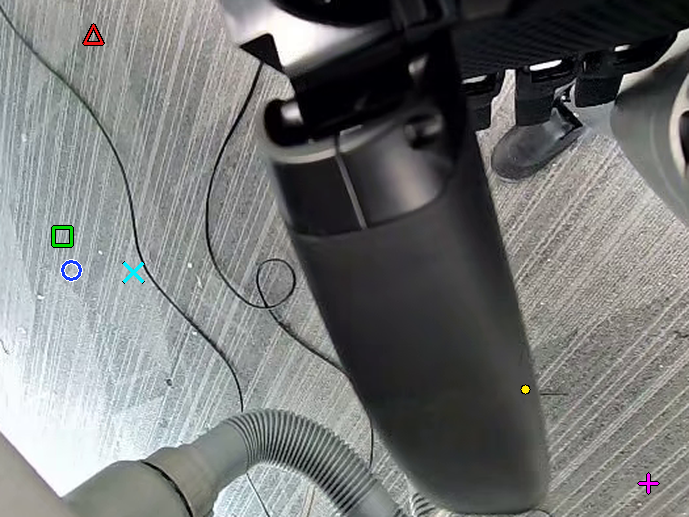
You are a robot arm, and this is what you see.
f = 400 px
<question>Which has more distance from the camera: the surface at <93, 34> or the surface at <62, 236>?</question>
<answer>surface at <62, 236></answer>
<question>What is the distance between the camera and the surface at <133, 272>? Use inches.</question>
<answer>35.5</answer>
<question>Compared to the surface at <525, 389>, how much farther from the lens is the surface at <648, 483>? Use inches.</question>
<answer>24.0</answer>
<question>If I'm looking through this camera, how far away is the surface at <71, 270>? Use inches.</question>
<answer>38.0</answer>
